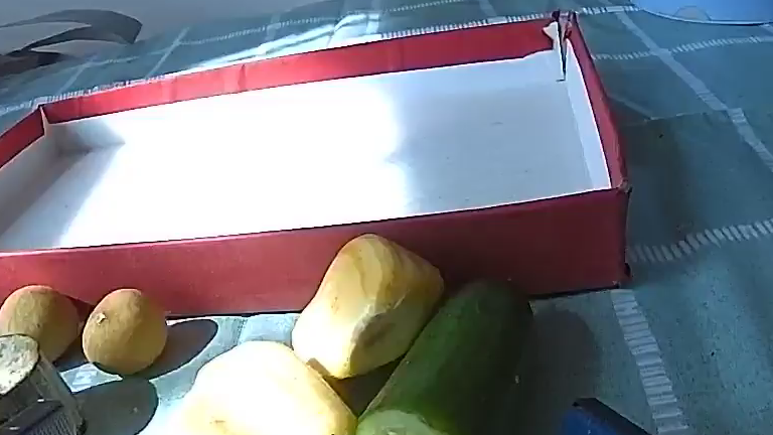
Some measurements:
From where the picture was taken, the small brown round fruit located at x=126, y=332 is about 23 cm away.
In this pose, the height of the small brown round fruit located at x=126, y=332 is 2 cm.
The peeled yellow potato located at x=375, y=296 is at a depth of 19 cm.
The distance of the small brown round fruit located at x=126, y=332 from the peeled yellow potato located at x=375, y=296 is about 9 cm.
